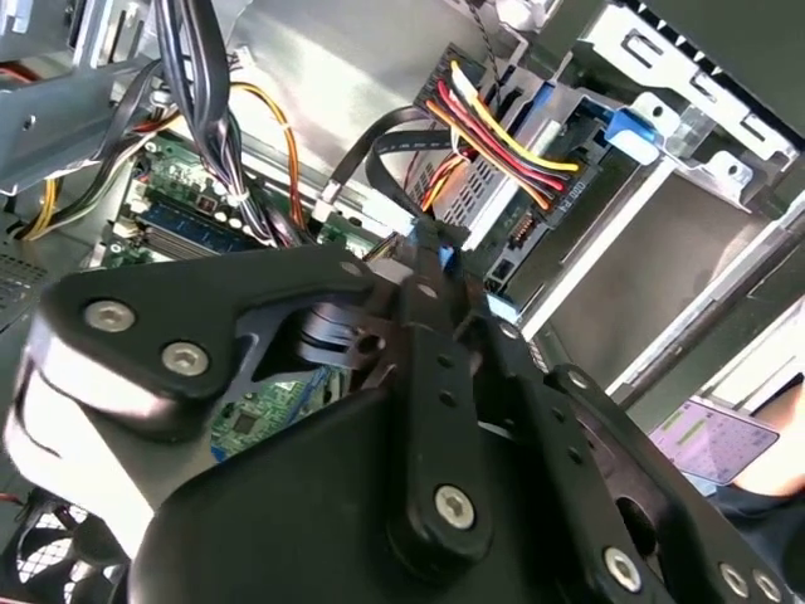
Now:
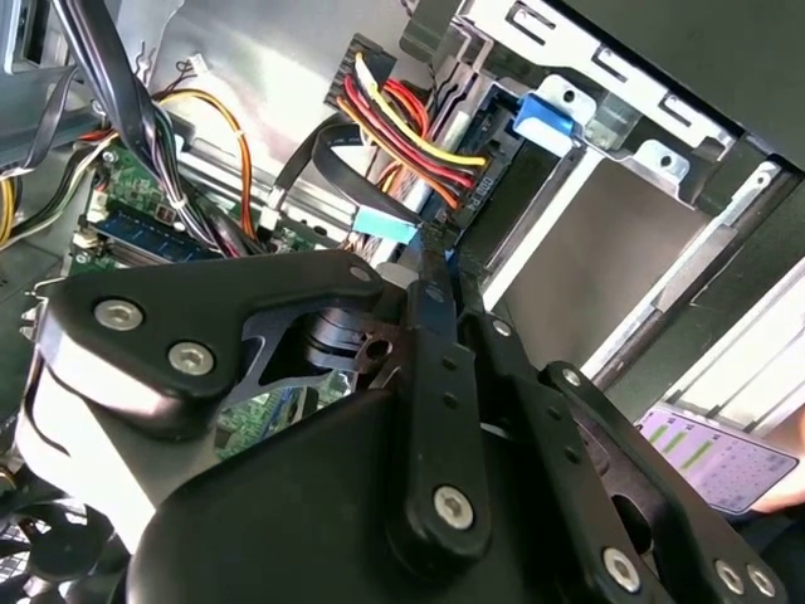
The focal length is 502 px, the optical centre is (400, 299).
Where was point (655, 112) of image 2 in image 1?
[736, 128]
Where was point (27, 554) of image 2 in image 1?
[65, 540]
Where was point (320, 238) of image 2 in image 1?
[354, 229]
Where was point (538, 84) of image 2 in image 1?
[632, 100]
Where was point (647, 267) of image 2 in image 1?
[690, 262]
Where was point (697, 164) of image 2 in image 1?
[759, 173]
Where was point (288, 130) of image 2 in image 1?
[329, 125]
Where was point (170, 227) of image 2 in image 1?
[210, 217]
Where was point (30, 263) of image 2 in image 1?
[62, 253]
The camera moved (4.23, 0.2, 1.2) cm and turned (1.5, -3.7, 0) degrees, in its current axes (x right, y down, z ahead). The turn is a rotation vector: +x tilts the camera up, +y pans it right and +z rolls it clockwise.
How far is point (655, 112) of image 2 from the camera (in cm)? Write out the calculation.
Same point in image 1: (736, 128)
Lens distortion: small
With the camera's turn undone = (736, 128) rotated by (-1.5, 3.7, 0) degrees = (782, 135)
Shift in x = 782 - 655 = 127 px
Pixels from centre = 782 - 400 = 382 px
Depth = (focal length · move right - pixels from centre · move ahead) / shift = (502 · 4.23 - 382 · 1.2) / 127 = (2123.46 - 458.4) / 127 = 1665.06 / 127 = 13.1 cm
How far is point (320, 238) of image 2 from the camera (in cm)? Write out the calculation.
Same point in image 1: (354, 229)
Lens distortion: small
With the camera's turn undone = (354, 229) rotated by (-1.5, 3.7, 0) degrees = (387, 243)
Shift in x = 387 - 320 = 67 px
Pixels from centre = 387 - 400 = -13 px
Depth = (focal length · move right - pixels from centre · move ahead) / shift = (502 · 4.23 - (-13) · 1.2) / 67 = (2123.46 - (-15.6)) / 67 = 2139.06 / 67 = 31.9 cm
